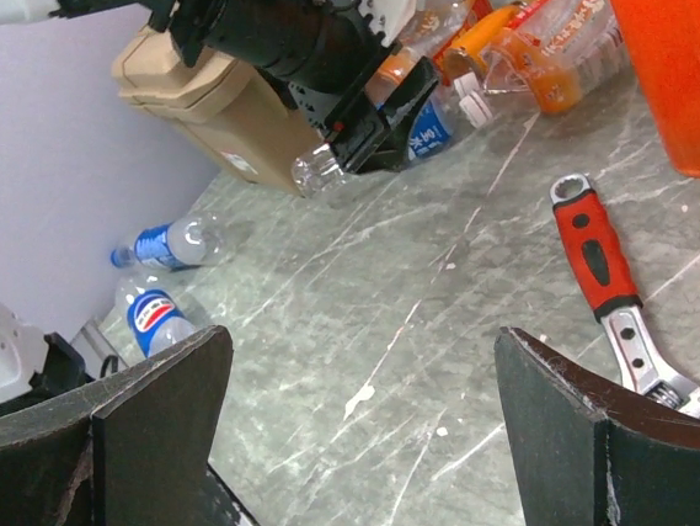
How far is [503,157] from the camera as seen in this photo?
48.4 cm

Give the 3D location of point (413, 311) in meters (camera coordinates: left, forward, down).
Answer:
(-0.054, 0.444, 0.040)

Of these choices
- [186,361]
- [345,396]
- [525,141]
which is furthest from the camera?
[525,141]

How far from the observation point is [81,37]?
28.38 inches

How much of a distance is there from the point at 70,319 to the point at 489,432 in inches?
26.33

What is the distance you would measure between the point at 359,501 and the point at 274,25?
0.32 m

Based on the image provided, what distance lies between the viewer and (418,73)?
365mm

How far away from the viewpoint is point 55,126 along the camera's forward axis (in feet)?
2.38

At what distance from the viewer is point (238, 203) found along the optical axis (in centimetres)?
74.8

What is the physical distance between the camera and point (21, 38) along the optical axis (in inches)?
26.94

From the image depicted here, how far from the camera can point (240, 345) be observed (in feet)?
1.84

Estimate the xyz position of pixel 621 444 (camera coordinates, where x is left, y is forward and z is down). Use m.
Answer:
(-0.037, 0.069, 0.024)

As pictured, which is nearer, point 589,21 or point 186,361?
point 186,361

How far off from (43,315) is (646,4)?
2.618 ft

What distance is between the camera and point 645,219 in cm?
36.2

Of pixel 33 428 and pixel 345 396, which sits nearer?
pixel 33 428

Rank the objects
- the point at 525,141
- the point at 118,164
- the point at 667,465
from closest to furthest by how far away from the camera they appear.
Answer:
1. the point at 667,465
2. the point at 525,141
3. the point at 118,164

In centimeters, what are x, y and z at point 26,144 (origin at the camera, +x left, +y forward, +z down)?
(41.6, 71.2, -15.2)

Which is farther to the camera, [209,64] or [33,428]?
[209,64]

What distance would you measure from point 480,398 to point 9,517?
331 mm

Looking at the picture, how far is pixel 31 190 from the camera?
72.7 centimetres

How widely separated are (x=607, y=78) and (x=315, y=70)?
247mm

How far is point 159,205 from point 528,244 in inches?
23.66
